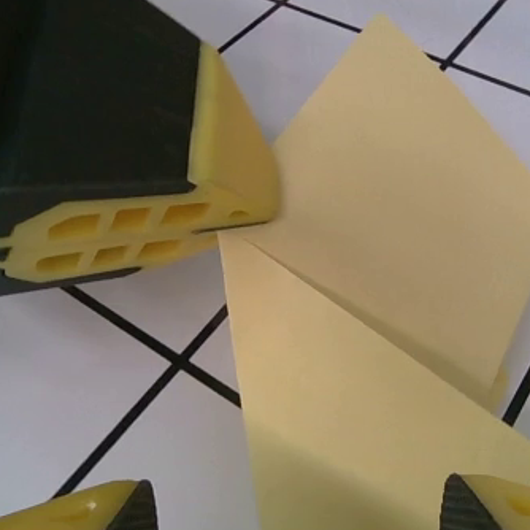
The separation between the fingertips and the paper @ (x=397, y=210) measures 4 inches.
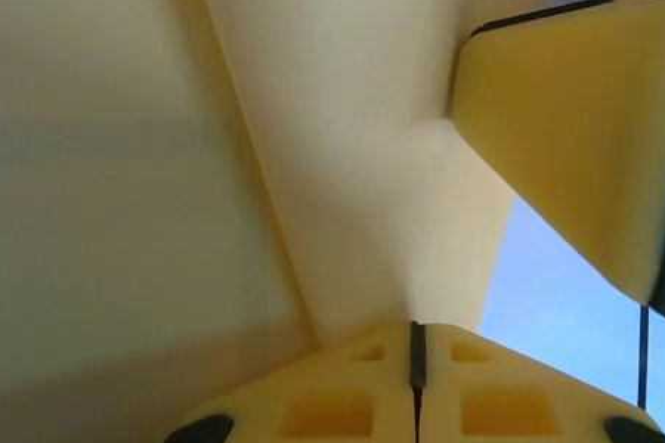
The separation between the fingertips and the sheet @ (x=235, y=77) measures 2 inches.
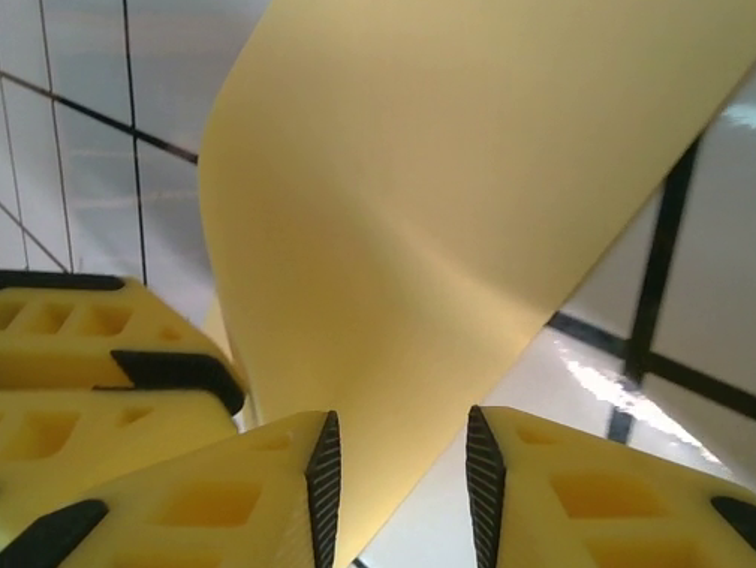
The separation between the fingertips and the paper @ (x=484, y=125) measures 2 inches.
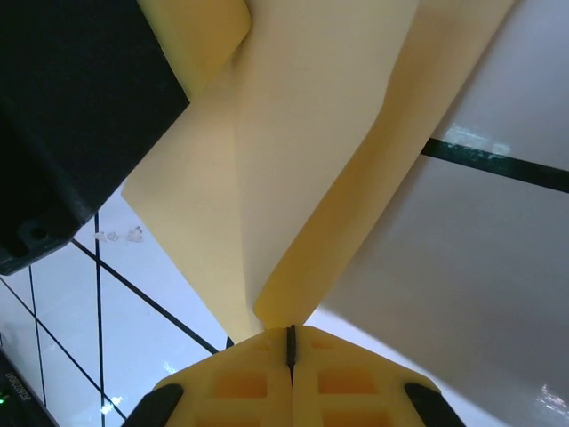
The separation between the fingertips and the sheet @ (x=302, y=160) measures 2 inches.
